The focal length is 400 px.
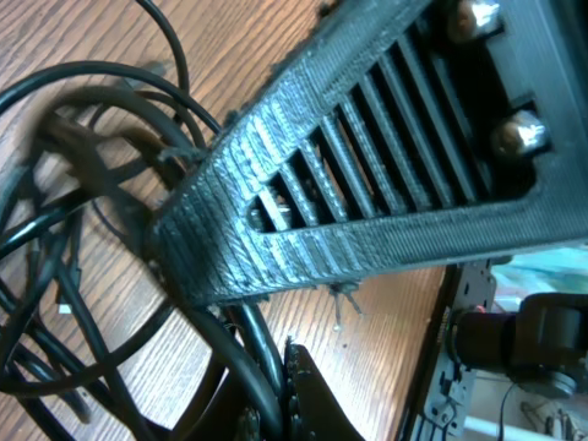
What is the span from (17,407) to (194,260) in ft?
0.88

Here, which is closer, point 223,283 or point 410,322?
point 223,283

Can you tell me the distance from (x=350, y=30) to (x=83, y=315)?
0.27 m

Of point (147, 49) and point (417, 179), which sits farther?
point (147, 49)

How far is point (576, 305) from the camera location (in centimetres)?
34.7

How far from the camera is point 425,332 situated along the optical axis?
1.537 feet

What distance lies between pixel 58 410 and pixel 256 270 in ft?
0.89

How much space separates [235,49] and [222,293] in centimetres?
36.3

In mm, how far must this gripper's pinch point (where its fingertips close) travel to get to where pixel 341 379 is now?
322

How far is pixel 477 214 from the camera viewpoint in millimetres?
66

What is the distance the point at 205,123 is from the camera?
340 mm

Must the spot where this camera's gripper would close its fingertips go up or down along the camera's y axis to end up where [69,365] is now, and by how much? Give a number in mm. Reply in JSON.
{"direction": "down", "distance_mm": 62}

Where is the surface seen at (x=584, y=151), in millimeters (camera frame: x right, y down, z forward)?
(47, -11, 66)

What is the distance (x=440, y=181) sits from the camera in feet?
0.23

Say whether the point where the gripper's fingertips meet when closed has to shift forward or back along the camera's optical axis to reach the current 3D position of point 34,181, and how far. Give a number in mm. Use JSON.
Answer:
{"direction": "forward", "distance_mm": 174}

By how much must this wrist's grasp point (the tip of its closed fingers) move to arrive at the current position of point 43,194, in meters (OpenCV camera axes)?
(-0.171, -0.052, 0.176)

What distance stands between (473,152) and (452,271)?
18.29 inches

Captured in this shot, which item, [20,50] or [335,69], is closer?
[335,69]

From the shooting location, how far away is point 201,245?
0.06 meters

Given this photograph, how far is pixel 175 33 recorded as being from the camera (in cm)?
34.5

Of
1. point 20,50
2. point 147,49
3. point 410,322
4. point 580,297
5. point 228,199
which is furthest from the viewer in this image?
point 410,322

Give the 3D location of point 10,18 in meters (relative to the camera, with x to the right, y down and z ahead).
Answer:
(-0.202, -0.143, 0.274)

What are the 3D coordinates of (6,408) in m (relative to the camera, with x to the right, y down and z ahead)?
(-0.180, 0.118, 0.242)

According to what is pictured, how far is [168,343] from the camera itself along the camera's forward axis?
0.30 metres

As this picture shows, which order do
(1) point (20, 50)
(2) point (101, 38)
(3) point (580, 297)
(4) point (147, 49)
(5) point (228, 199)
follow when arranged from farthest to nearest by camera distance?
(3) point (580, 297)
(4) point (147, 49)
(2) point (101, 38)
(1) point (20, 50)
(5) point (228, 199)

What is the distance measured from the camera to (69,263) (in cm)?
27.0
